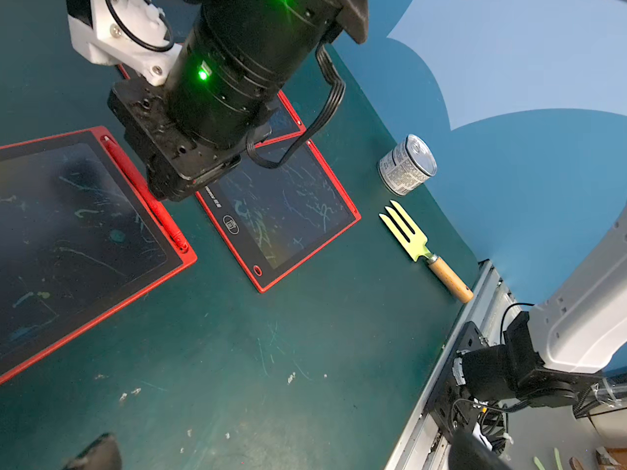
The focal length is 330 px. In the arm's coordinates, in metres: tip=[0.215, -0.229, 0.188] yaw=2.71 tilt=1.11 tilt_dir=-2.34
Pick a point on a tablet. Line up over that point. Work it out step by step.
Tablet: at (279, 212)
Spot straight below the gripper: (141, 448)
Offset right in the picture ≈ 0.104 m
Offset up in the picture ≈ 0.219 m
Picture right, in the arm's axes = (cos(yaw), sin(yaw)) = (cos(2.71), sin(2.71)) = (-0.908, 0.418)
Picture up, in the arm's axes = (-sin(yaw), cos(yaw)) = (-0.418, -0.908)
Move = offset right × picture right + offset up × picture up = 0.104 × (-0.908, 0.418) + 0.219 × (-0.418, -0.908) = (-0.186, -0.155) m
Target = tip + move = (0.215, -0.229) + (-0.186, -0.155) = (0.029, -0.384) m
Distance to move = √((-0.186)² + (-0.155)²) = 0.242 m
Lined up before moving (within 0.02 m)? 0.242 ≥ 0.02, so no
